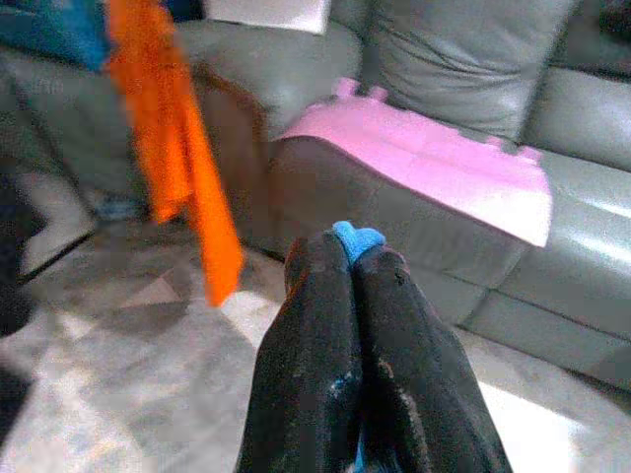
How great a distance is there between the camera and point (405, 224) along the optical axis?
2.544ft

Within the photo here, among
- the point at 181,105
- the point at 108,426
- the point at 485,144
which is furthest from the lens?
the point at 485,144

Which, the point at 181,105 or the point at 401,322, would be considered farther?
the point at 181,105

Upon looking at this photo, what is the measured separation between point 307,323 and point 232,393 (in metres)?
0.838

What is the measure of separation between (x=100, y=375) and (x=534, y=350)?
93.8 centimetres

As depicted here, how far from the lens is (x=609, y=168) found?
3.184 feet

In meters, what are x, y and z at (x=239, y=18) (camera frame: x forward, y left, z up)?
(0.948, 0.186, 0.522)

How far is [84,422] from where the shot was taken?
29.58 inches

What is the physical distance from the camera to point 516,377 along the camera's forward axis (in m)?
0.940

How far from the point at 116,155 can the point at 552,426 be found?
1.168m

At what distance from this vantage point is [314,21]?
3.178ft

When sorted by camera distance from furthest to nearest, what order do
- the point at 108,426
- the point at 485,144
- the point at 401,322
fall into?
1. the point at 485,144
2. the point at 108,426
3. the point at 401,322

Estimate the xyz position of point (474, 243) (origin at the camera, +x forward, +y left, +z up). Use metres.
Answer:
(0.748, -0.294, -0.012)

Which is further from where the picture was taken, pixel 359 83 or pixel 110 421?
pixel 359 83

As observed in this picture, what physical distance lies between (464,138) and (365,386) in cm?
105.0

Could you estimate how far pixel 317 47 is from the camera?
1.001 metres

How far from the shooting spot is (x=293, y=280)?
0.261ft

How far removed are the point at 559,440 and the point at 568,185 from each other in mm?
550

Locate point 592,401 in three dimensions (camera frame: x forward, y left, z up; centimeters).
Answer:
(91.4, -63.0, -37.6)

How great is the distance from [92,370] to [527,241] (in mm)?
893

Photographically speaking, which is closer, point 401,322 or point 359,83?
point 401,322

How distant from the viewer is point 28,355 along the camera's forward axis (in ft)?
2.718

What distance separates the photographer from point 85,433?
739 mm
